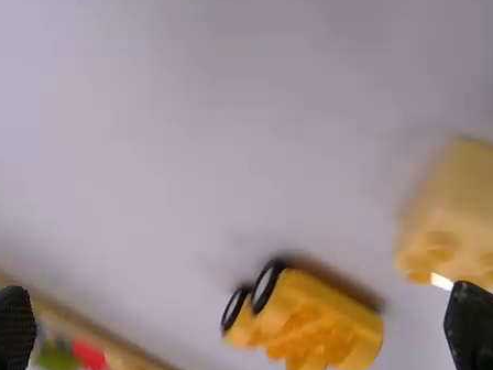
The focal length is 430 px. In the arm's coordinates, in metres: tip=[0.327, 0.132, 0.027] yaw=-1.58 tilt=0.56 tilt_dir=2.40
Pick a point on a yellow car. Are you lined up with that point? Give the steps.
Yellow car: at (313, 327)
Going straight down, the gripper lands at: (315, 118)
Offset right in the picture ≈ 0.018 m
Offset up in the picture ≈ -0.107 m
Picture right, in the arm's axes = (cos(yaw), sin(yaw)) = (cos(-1.58), sin(-1.58)) = (-0.009, -1.000)
Picture up, in the arm's axes = (-sin(yaw), cos(yaw)) = (1.000, -0.009)
Move = offset right × picture right + offset up × picture up = 0.018 × (-0.009, -1.000) + (-0.107) × (1.000, -0.009) = (-0.107, -0.017) m
New position = tip + move = (0.327, 0.132) + (-0.107, -0.017) = (0.220, 0.115) m
Length of the move = √((-0.107)² + (-0.017)²) = 0.108 m
Lined up (within 0.02 m)? 0.108 ≥ 0.02, so no
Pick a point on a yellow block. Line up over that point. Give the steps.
Yellow block: at (489, 216)
Going straight down, the gripper lands at: (315, 118)
Offset right in the picture ≈ 0.052 m
Offset up in the picture ≈ -0.005 m
Picture right, in the arm's axes = (cos(yaw), sin(yaw)) = (cos(-1.58), sin(-1.58)) = (-0.009, -1.000)
Picture up, in the arm's axes = (-sin(yaw), cos(yaw)) = (1.000, -0.009)
Move = offset right × picture right + offset up × picture up = 0.052 × (-0.009, -1.000) + (-0.005) × (1.000, -0.009) = (-0.005, -0.052) m
New position = tip + move = (0.327, 0.132) + (-0.005, -0.052) = (0.322, 0.080) m
Length of the move = √((-0.005)² + (-0.052)²) = 0.052 m
Lined up already (within 0.02 m)? 0.052 ≥ 0.02, so no
